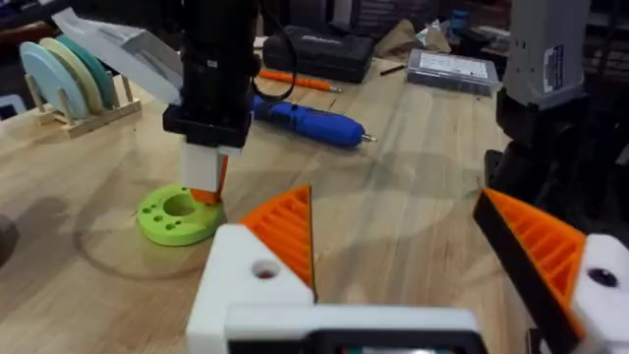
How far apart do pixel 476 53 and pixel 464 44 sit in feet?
0.180

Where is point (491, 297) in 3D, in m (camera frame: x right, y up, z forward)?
(0.176, -0.114, 0.349)

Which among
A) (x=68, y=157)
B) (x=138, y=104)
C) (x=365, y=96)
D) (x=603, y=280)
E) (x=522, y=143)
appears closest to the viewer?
(x=603, y=280)

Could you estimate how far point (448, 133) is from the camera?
0.625 meters

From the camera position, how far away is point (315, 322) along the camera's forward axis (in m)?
0.103

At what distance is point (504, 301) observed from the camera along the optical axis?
347 mm

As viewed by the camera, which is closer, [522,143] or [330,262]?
[330,262]

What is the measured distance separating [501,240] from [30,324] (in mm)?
352

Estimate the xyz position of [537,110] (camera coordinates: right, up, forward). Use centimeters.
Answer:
(23.6, 7.3, 37.4)

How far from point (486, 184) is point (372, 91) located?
1.104 ft

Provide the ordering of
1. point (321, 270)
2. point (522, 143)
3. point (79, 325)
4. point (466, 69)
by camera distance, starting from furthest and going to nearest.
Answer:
point (466, 69) → point (522, 143) → point (321, 270) → point (79, 325)

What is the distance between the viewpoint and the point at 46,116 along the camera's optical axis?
542 mm

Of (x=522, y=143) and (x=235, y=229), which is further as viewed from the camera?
(x=522, y=143)

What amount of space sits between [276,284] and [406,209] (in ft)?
1.147

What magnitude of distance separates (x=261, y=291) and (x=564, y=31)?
37.9 centimetres

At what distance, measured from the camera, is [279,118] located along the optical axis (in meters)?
0.578

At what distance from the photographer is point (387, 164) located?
52.9 cm

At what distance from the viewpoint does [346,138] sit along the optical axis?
1.752 feet

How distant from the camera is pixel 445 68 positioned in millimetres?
832

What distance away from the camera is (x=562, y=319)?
0.442ft

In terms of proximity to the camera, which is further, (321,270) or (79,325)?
(321,270)

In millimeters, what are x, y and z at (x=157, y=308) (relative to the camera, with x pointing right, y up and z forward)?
(-134, -111, 312)

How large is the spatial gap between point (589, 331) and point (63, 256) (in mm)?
407
